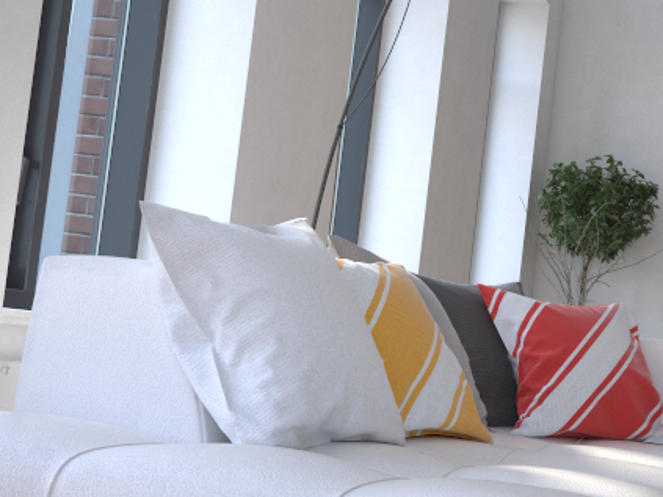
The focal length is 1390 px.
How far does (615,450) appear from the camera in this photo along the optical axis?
125 inches

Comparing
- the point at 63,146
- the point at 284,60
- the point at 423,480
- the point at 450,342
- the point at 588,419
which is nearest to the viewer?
the point at 423,480

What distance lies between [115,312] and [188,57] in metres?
2.57

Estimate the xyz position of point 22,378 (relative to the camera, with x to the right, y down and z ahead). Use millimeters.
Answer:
(-570, 241, 2604)

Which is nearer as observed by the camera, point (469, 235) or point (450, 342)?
point (450, 342)

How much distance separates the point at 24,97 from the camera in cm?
363

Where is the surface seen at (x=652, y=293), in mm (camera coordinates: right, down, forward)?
(2174, 307, 9299)

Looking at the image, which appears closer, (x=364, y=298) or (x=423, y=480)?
(x=423, y=480)

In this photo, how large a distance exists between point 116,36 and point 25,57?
1.36m

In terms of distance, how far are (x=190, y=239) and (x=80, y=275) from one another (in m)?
0.26

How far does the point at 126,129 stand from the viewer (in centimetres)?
497

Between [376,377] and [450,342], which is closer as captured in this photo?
[376,377]

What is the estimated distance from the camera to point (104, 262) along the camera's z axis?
257 cm

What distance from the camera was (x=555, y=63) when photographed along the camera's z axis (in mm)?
9633

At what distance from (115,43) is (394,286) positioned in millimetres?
2306

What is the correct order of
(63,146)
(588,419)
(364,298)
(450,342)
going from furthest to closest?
(63,146), (588,419), (450,342), (364,298)

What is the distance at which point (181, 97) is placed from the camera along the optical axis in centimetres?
497

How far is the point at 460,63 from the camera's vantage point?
7.38 m

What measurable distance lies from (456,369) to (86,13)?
233 centimetres

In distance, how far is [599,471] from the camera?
8.72 ft

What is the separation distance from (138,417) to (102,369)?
11 centimetres

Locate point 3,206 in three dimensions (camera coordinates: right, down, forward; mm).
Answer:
(-832, -108, 3589)

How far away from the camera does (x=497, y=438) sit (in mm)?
3232
